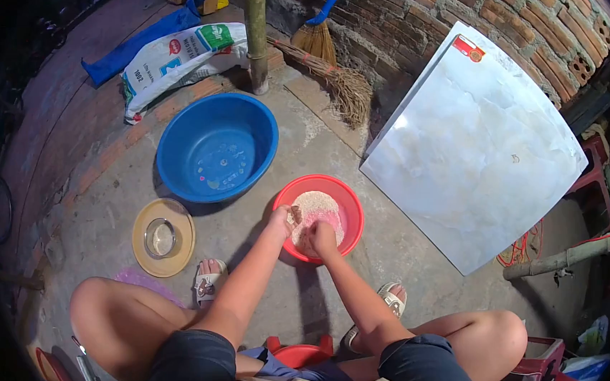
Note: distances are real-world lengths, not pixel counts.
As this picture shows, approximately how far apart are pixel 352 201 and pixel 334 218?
88 mm

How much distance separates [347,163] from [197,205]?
54.8 centimetres

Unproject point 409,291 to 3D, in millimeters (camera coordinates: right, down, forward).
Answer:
(341, 341, 618)

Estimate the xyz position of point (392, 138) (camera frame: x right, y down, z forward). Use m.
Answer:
(0.284, -0.169, 0.664)

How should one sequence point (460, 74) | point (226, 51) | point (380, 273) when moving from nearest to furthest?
1. point (460, 74)
2. point (380, 273)
3. point (226, 51)

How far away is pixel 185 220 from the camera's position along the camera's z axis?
0.660m

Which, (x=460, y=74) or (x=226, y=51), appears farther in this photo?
(x=226, y=51)

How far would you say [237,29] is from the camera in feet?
2.614

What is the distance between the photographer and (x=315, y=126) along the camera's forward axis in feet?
2.744

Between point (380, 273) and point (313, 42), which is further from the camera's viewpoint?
point (313, 42)

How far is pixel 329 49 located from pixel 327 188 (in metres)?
0.668

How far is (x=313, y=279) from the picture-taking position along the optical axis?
634 mm

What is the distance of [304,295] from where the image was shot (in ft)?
2.016

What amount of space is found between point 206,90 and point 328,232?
2.468 ft

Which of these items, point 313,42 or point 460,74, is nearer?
point 460,74

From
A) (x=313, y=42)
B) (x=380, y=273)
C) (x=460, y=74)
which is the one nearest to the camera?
(x=460, y=74)

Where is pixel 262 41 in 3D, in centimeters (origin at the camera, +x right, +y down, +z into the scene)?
(-15.3, -49.5, 60.9)

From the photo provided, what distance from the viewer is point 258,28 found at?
0.547 meters

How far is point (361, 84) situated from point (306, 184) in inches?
19.58

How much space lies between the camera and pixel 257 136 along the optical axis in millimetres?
794

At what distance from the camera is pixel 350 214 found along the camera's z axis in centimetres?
66.9

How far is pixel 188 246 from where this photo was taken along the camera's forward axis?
24.63 inches

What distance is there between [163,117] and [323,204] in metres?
0.729
